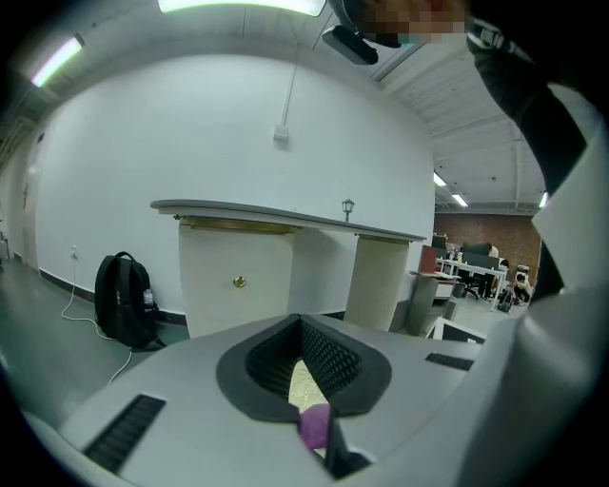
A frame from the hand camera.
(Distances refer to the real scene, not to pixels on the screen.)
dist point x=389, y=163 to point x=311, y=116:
79.2 cm.
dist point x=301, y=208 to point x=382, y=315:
77.2 cm.
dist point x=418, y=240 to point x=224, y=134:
122.0 cm.
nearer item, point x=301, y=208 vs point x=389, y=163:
Point x=301, y=208.
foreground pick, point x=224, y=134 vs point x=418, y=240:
Point x=418, y=240.
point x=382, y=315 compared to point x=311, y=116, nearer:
Point x=382, y=315.
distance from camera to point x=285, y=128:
77.2 cm.
